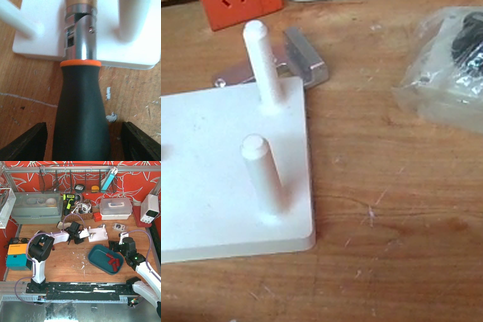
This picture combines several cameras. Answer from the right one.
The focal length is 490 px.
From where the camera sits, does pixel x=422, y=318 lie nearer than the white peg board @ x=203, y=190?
Yes

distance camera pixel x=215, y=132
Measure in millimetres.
Close to 310 mm.

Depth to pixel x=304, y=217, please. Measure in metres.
About 0.267 m from the camera.

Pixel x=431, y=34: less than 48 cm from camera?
Yes

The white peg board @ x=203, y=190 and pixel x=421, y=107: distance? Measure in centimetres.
Estimated: 13.7 cm.

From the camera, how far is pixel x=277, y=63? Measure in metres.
I'd say 0.350 m.

